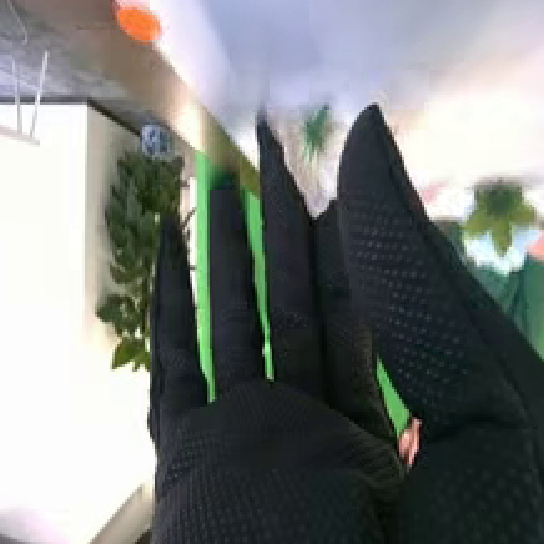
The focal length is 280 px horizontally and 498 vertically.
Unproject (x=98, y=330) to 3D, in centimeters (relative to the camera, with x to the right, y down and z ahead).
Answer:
(-172.3, 32.7, 278.8)

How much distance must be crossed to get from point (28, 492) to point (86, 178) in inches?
62.01

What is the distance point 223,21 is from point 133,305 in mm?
3312

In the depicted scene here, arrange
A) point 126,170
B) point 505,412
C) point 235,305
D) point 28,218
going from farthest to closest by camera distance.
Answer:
point 126,170 > point 28,218 > point 235,305 > point 505,412

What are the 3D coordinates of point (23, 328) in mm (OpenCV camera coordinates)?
(-2132, 271, 2405)

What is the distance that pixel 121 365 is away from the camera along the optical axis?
9.645 ft

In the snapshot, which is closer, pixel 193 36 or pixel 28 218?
pixel 193 36

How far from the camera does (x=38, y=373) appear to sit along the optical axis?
2452 millimetres

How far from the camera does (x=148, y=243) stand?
3.036 m

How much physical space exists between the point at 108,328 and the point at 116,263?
0.392 m

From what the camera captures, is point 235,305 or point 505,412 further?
point 235,305

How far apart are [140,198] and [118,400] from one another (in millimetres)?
1252

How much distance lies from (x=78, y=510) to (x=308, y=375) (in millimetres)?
3374

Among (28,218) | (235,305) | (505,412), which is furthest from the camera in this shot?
(28,218)

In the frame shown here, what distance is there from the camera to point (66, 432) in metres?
2.515

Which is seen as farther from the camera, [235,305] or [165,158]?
[165,158]

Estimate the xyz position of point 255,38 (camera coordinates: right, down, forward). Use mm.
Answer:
(-5, -42, 89)

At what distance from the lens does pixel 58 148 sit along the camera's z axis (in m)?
2.508

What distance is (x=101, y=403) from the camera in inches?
111.51

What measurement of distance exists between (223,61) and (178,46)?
0.050 ft

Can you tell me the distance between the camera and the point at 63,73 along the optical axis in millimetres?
2057

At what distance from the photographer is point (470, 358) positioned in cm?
6.0

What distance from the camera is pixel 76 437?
2.588 m
